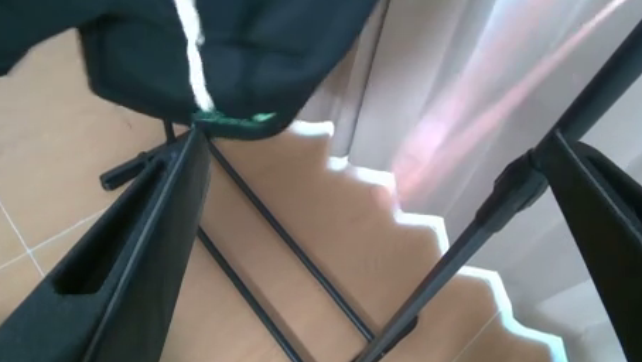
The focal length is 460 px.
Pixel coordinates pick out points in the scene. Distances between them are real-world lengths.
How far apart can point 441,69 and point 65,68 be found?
1.11m

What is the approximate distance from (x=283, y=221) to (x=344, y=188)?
20.8 cm

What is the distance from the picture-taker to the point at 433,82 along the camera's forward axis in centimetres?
96.1

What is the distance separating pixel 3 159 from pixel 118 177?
0.28m

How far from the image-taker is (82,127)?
1.26 metres

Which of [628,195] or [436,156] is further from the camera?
[436,156]

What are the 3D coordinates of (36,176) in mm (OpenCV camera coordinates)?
(-713, -13, 1160)

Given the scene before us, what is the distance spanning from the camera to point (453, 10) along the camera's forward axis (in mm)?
814

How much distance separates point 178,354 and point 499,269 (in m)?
0.81

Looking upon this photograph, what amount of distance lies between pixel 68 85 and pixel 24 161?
276 mm

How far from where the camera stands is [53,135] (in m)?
1.23

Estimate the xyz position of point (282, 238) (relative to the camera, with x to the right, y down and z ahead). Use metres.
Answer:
(-0.098, 0.149, 1.197)

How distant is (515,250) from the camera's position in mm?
1063

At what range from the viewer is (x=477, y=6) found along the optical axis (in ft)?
2.53

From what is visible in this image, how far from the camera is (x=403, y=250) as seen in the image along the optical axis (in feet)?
4.05

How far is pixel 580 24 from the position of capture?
25.54 inches

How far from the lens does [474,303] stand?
1.17 meters

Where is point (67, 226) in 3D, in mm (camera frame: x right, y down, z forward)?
(-604, 109, 1106)

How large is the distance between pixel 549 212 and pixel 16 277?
1.16m
